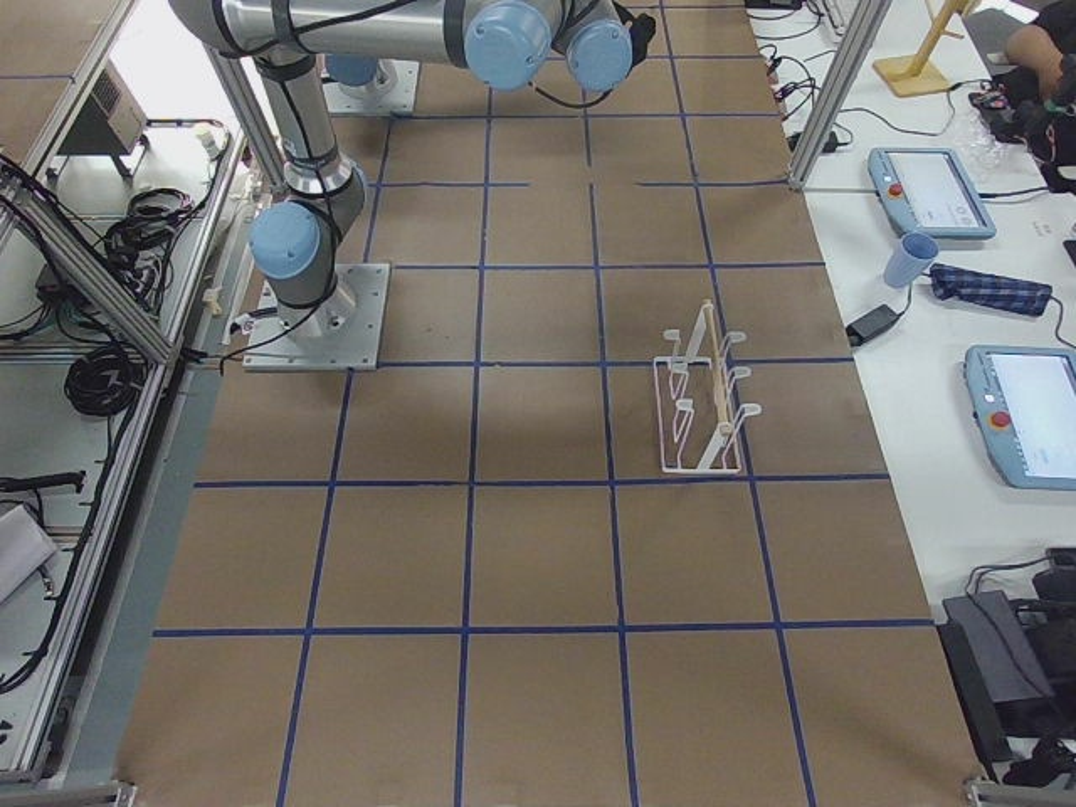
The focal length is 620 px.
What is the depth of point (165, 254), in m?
2.160
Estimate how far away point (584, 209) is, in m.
1.389
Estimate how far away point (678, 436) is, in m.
1.089
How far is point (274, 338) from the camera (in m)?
1.186
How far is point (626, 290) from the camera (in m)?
1.267
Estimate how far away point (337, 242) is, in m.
1.103
